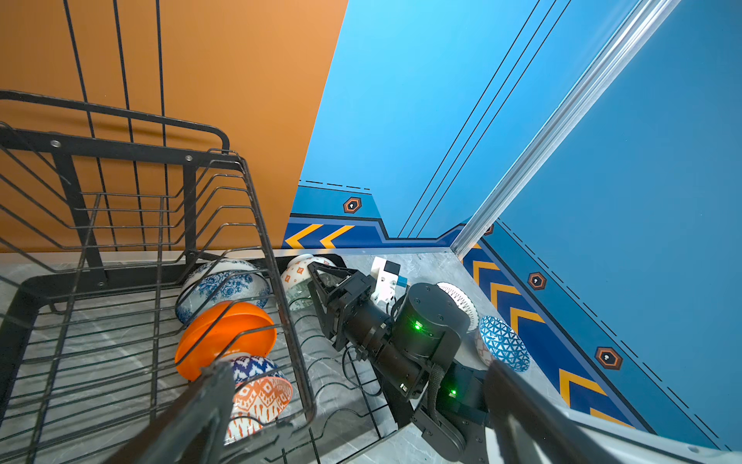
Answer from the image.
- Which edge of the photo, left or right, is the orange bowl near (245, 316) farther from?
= right
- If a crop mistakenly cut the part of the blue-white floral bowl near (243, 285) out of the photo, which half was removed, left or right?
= left
